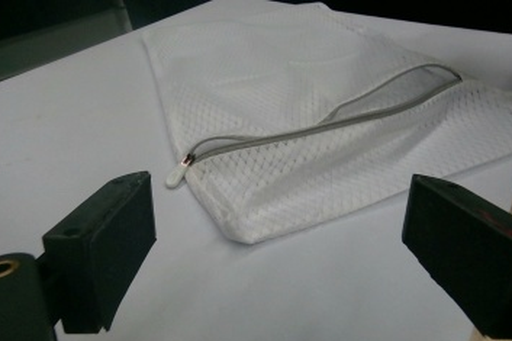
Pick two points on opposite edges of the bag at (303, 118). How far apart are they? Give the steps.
True size: about 28.5 cm
Edge pixels: (172, 141), (489, 88)
Apparent size = sqrt((489 - 172)^2 + (141 - 88)^2) = 321 px
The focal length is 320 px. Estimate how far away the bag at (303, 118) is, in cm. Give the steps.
Depth = focal length * true size / apparent size = 320 * 28.5 / 321 = 28.4 cm
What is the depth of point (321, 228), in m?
0.19
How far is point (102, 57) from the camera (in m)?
0.41
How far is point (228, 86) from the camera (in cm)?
32.1
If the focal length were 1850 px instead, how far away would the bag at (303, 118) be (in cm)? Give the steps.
Depth = focal length * true size / apparent size = 1850 * 28.5 / 321 = 164.3 cm
